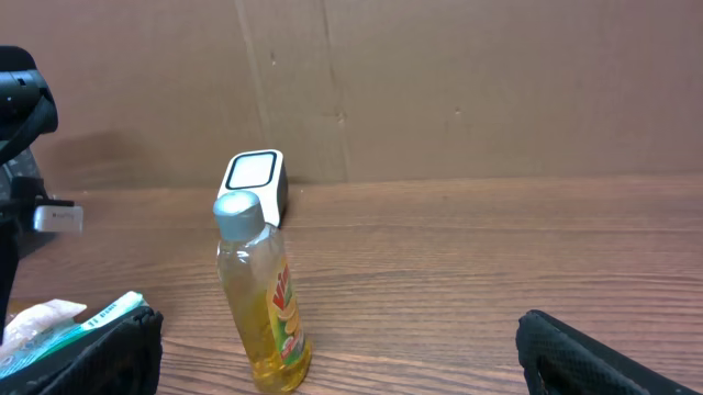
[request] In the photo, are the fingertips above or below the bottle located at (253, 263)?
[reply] below
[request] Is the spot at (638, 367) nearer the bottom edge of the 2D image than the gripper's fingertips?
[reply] yes
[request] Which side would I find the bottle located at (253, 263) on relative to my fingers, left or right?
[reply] left
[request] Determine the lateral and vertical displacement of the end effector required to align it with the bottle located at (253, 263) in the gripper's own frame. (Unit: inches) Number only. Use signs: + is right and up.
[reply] (-3, -3)
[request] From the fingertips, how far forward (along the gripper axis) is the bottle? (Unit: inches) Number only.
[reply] 5
